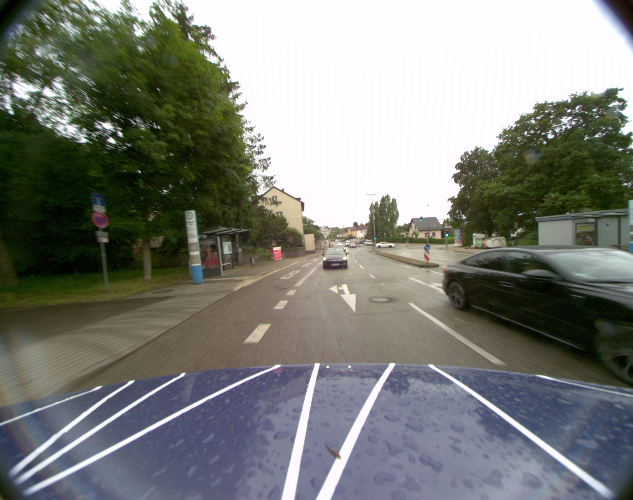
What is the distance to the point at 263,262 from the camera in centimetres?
2481

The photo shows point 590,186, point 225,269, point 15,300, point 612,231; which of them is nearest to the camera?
point 15,300

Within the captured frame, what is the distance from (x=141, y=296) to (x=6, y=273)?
5746 mm

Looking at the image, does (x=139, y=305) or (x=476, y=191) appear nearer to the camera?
(x=139, y=305)

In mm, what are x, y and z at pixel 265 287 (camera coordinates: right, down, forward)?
(-2354, 1564, 9962)

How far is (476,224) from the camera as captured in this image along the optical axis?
121ft

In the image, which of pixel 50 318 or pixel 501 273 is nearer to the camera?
pixel 501 273

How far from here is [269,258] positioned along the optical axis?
26.8 metres

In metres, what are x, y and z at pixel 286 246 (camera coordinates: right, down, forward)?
(-4.90, -0.89, 34.90)

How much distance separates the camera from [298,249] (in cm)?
3415

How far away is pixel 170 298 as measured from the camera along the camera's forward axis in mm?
8261

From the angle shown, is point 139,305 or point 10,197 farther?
point 10,197

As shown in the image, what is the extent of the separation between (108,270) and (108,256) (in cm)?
107

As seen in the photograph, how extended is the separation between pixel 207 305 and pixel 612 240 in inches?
1131

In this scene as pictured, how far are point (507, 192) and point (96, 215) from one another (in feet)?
119

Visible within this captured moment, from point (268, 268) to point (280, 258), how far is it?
1058cm

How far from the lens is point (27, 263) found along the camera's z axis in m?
11.5

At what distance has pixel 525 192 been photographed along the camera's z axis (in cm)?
2562

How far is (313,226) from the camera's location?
58.3 m

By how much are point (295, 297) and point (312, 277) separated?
14.6ft

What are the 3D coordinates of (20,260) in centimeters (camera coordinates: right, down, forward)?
(-1514, 42, 1131)

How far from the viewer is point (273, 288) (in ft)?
31.3

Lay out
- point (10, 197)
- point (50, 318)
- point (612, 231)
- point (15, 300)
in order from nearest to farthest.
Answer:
1. point (50, 318)
2. point (15, 300)
3. point (10, 197)
4. point (612, 231)
